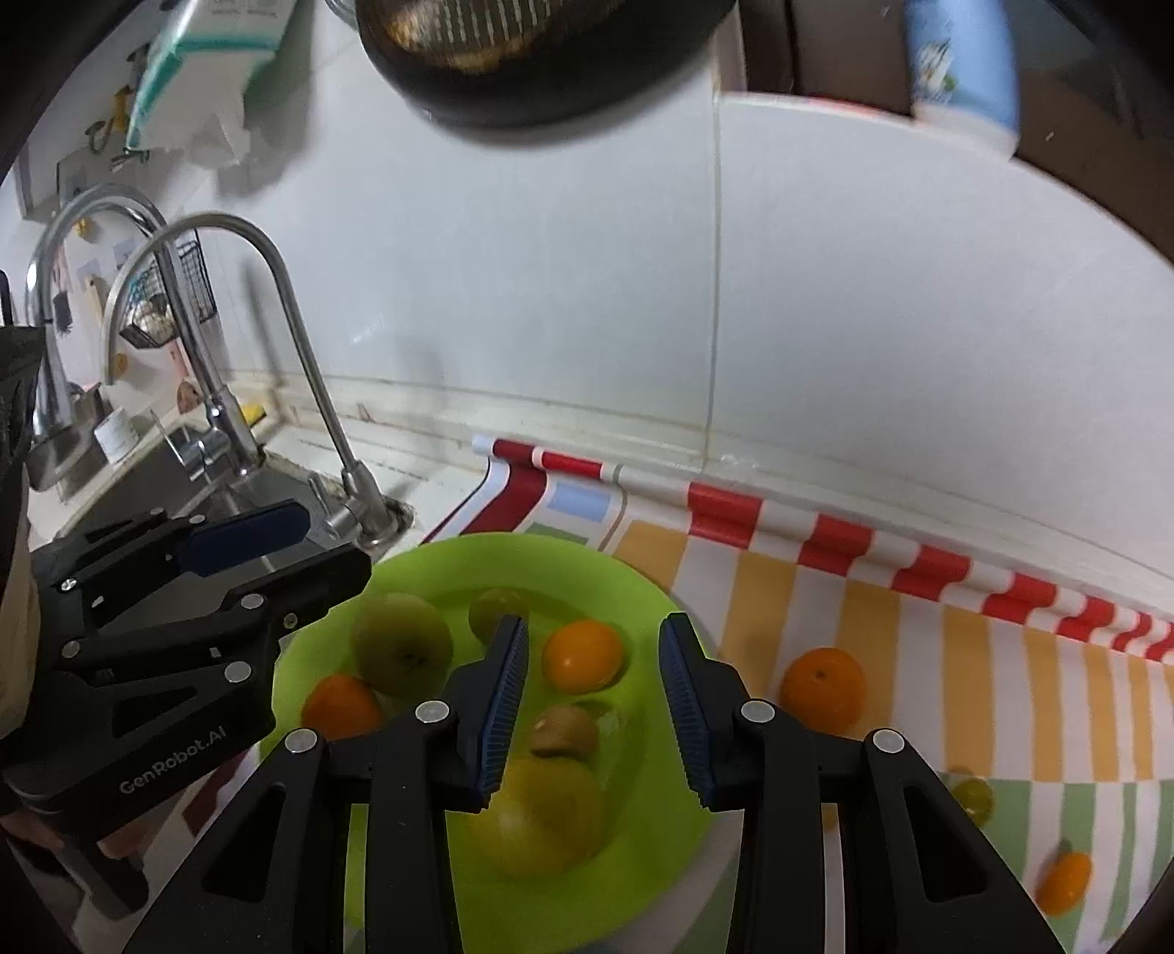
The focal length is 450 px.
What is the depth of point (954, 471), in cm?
19.0
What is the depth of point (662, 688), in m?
0.186
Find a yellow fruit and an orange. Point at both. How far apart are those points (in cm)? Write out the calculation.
Yellow fruit: at (539, 817), depth ≈ 11.8 cm
Orange: at (582, 654), depth ≈ 18.4 cm
Gap in the image plane ≈ 3.8 cm
Depth gap = 18.4 − 11.8 = 6.6 cm
Straight-line distance = √(gap in the image plane² + depth gap²) = √(3.8² + 6.6²) = 7.6 cm
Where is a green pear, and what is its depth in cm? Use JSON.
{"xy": [400, 643], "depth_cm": 17.3}
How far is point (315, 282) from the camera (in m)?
0.317
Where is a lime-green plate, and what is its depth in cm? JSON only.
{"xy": [646, 595], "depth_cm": 22.1}
